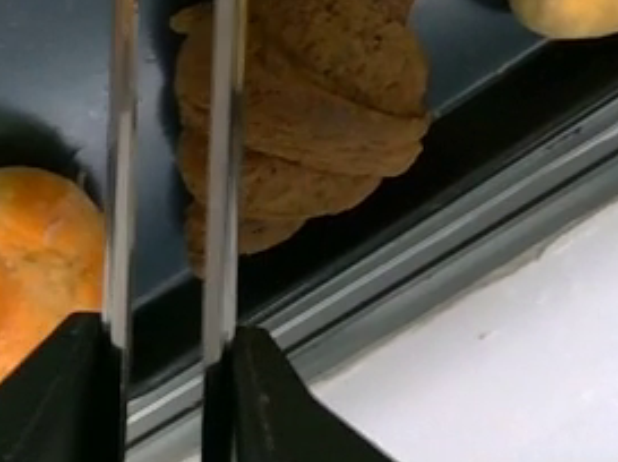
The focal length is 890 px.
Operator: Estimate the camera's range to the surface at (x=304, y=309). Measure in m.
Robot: around 0.290 m
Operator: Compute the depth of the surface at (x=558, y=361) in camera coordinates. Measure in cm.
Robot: around 36.4 cm
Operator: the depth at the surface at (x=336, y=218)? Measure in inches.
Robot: around 11.2 in
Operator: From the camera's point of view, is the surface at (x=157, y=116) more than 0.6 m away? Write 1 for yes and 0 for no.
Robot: 0
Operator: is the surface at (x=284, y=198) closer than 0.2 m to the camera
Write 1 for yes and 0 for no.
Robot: 0
